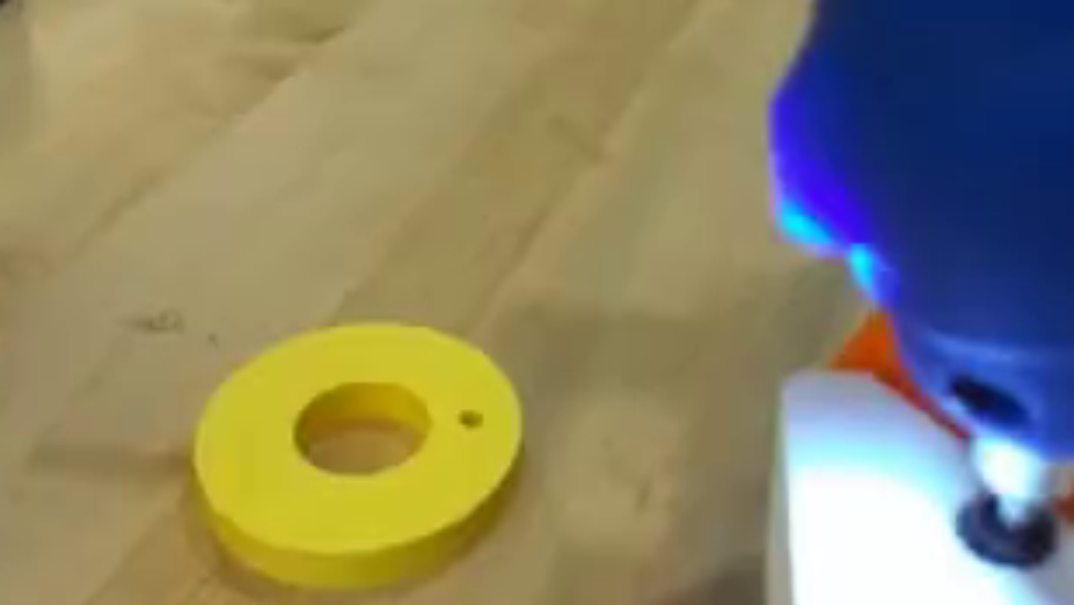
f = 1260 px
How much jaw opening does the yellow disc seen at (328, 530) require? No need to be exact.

About 0.09m

